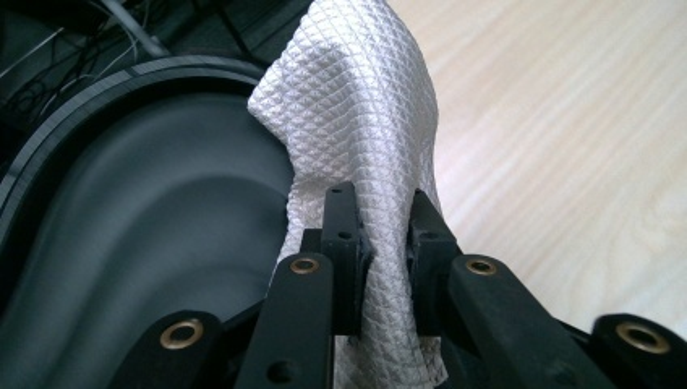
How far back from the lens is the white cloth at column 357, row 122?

3.9 in.

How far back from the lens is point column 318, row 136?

4.9 in.

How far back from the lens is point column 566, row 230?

10.7 in.

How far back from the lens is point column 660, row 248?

9.9 in.

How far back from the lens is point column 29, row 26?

60.3 in.

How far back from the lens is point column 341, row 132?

4.5 in.

